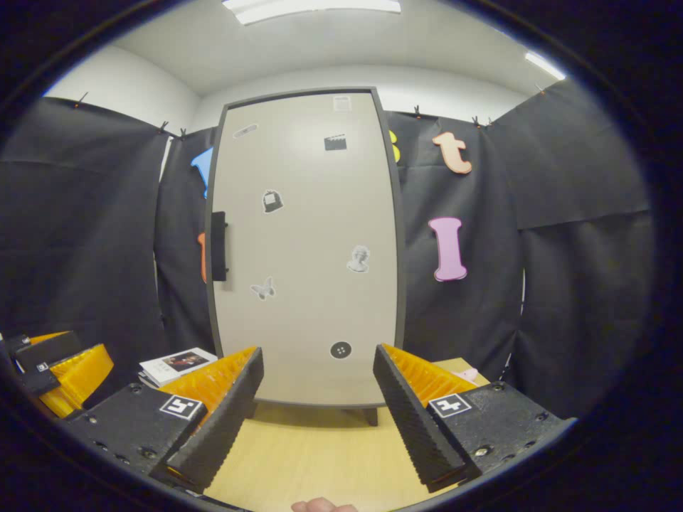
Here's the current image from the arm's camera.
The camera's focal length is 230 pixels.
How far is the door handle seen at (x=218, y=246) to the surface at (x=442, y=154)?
109.6cm
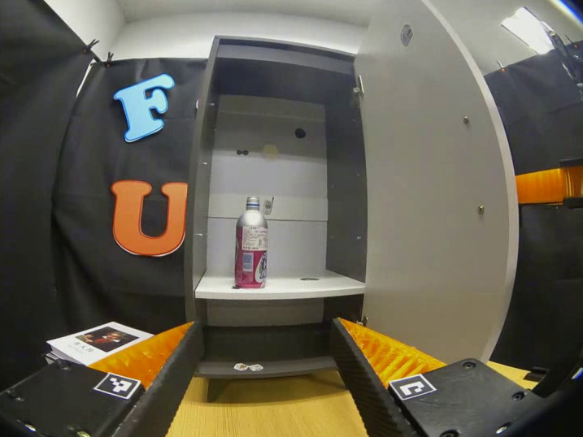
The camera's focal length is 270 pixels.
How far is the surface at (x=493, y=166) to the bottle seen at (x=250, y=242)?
41.1cm
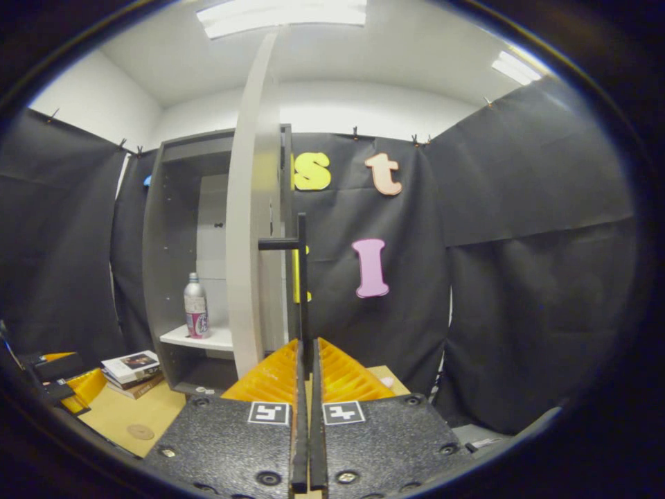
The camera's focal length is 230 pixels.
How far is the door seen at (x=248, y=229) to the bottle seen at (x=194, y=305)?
49.4cm
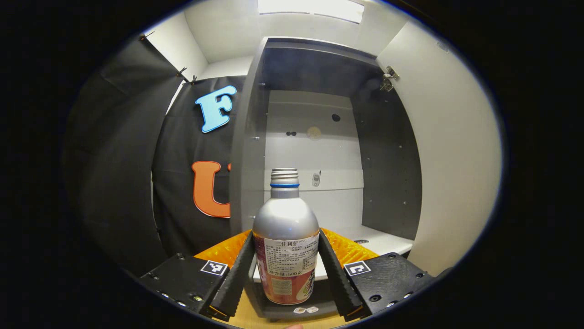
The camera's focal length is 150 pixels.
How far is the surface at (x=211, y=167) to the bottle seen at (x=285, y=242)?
62.4cm
